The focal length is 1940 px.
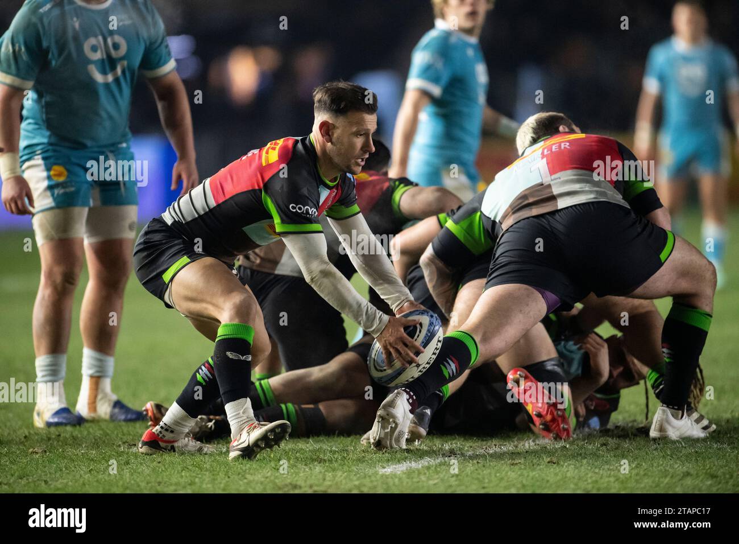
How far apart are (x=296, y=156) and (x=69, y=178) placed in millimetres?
2379

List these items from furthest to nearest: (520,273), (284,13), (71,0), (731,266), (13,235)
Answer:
(284,13) > (13,235) > (731,266) > (71,0) > (520,273)

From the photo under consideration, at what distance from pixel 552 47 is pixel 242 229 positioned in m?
26.7

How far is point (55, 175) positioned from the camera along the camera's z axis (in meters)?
9.27

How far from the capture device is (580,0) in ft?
113

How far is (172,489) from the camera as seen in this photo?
6.36 metres

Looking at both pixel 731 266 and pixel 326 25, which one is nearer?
pixel 731 266

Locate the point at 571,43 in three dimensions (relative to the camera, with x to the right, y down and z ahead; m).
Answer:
(3.41, -3.85, 32.72)

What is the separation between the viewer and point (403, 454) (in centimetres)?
729

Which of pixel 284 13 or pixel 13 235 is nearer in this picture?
pixel 13 235

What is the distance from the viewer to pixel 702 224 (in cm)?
2694

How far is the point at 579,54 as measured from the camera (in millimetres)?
31625

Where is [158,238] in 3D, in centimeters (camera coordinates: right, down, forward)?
(-83, -13, 765)

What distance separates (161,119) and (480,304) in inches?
135

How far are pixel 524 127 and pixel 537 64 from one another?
83.6ft

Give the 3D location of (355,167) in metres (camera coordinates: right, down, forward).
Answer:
(-0.05, -0.39, 7.29)

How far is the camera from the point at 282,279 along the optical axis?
9.45 meters

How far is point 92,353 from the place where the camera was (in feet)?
31.8

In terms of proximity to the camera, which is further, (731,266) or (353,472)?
(731,266)

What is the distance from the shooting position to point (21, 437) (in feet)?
28.0

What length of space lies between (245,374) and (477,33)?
6458 mm

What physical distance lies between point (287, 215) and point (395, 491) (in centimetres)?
124
